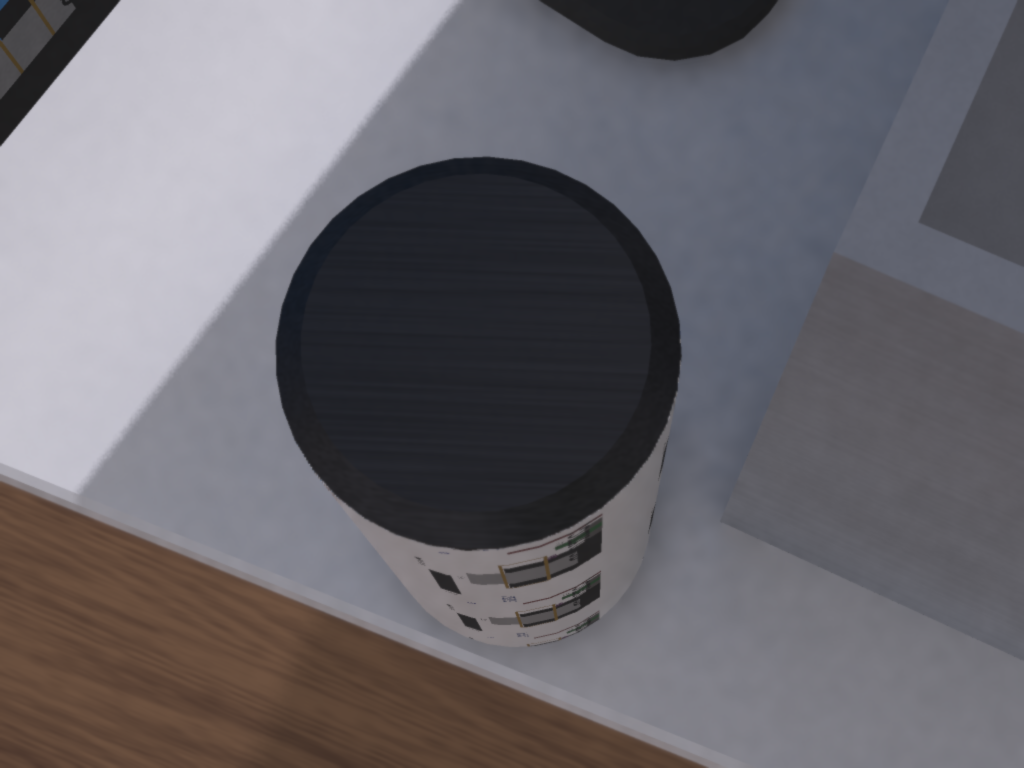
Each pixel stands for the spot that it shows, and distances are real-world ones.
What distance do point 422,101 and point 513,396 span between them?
6.64 inches

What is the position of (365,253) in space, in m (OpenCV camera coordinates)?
(-0.019, -0.017, 0.224)

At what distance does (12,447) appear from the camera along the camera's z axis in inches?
14.14

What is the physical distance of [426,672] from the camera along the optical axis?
1.118 metres

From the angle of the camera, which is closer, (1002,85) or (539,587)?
(539,587)

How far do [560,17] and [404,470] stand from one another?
186 mm

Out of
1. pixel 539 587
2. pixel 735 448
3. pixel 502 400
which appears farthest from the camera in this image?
pixel 735 448

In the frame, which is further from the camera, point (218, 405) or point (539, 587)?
point (218, 405)

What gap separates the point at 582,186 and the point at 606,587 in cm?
9.6

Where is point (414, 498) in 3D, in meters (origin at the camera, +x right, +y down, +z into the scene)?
(-0.012, 0.014, 0.216)

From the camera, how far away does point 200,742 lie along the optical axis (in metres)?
1.114

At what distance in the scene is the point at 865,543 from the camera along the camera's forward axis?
0.307m

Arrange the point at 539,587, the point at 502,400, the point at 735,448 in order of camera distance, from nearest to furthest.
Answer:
1. the point at 502,400
2. the point at 539,587
3. the point at 735,448

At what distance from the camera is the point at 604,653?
0.343 meters

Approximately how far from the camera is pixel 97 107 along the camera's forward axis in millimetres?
377

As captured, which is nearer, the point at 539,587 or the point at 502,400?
the point at 502,400

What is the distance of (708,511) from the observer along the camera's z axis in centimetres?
34.9

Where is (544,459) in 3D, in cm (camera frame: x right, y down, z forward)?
(0.4, 0.9, 21.7)

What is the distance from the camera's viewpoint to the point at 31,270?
36.9 cm

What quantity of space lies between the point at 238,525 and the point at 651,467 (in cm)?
14.3

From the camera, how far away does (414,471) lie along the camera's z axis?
0.217 metres

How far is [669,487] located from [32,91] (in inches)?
5.72
